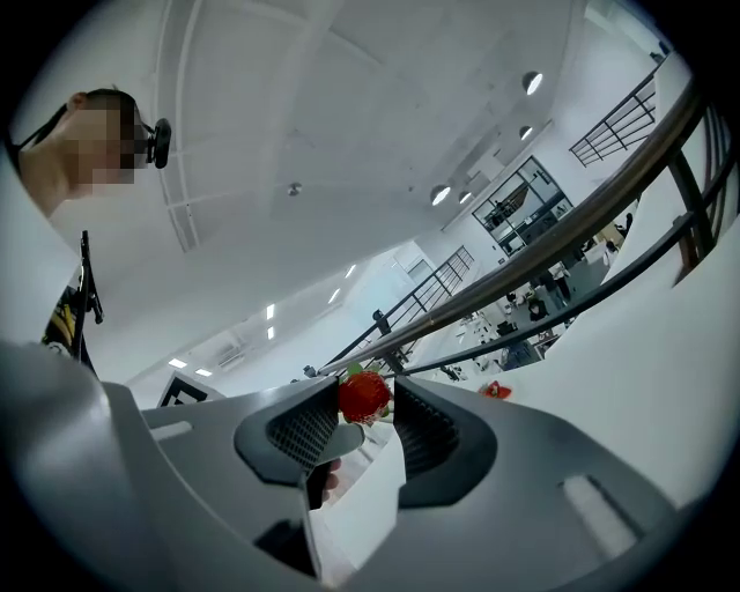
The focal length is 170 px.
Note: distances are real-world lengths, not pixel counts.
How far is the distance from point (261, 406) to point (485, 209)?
812.8 cm

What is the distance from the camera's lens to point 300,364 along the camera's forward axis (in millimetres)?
6518

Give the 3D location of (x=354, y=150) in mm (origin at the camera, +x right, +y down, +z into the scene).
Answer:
(-239, -2544, 2607)

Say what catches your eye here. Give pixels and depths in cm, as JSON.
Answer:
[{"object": "strawberry", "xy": [362, 397], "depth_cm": 9.6}]

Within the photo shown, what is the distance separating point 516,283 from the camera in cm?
41.0

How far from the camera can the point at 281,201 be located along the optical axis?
2524 mm

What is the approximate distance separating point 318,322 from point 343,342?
144.7cm

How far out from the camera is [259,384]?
559.9cm

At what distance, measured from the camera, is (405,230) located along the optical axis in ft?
15.167

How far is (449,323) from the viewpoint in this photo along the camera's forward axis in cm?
61.9

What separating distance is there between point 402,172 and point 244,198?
11.380 ft

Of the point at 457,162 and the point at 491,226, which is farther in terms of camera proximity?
the point at 491,226

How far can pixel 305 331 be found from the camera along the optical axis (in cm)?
718.0

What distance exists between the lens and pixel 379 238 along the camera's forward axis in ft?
12.890

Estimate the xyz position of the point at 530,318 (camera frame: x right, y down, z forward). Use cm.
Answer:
(464.5, 71.6, 392.7)

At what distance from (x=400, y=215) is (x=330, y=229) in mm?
2411

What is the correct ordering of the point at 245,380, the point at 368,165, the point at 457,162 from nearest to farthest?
the point at 368,165, the point at 457,162, the point at 245,380

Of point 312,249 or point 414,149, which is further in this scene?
point 414,149
